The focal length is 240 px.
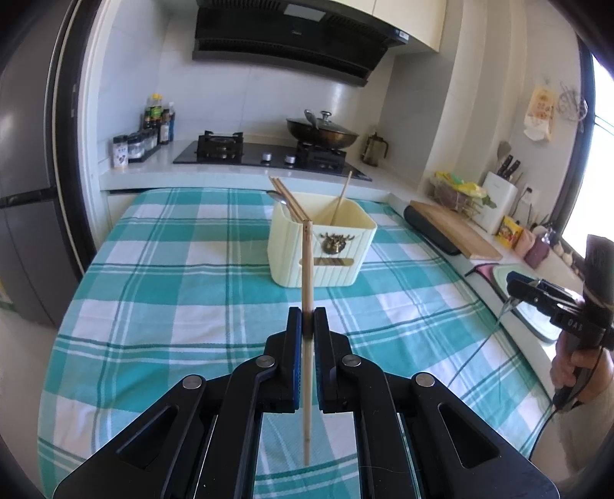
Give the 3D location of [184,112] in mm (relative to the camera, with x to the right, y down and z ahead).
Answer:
(-599, -702, 910)

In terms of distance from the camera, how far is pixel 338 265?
1.297 ft

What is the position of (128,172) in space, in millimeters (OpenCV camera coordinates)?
(-545, -253, 552)

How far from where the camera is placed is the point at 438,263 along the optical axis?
570mm

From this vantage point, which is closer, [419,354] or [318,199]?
[419,354]

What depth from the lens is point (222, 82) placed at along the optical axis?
2.892 feet

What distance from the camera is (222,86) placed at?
2.937 ft

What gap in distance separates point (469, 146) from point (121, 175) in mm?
1384

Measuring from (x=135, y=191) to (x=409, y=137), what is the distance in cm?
117.7

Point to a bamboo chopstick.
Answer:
(307, 307)

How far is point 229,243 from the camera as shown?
0.468 meters

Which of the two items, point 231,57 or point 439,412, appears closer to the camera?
point 439,412

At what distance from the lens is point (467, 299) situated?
18.37 inches

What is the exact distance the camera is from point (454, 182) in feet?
2.720

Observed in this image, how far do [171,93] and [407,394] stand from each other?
1322 millimetres

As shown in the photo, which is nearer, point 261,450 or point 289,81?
point 261,450

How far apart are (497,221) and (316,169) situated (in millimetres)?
799

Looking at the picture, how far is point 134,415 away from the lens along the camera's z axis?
0.542 ft
